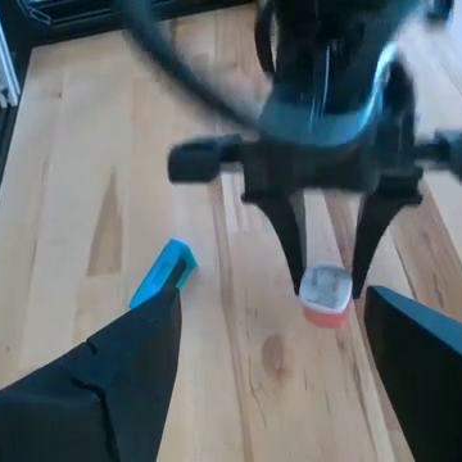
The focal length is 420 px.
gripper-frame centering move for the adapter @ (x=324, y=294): 1.5 in right, then 2.7 in down
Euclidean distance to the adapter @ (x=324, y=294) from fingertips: 5.8 in
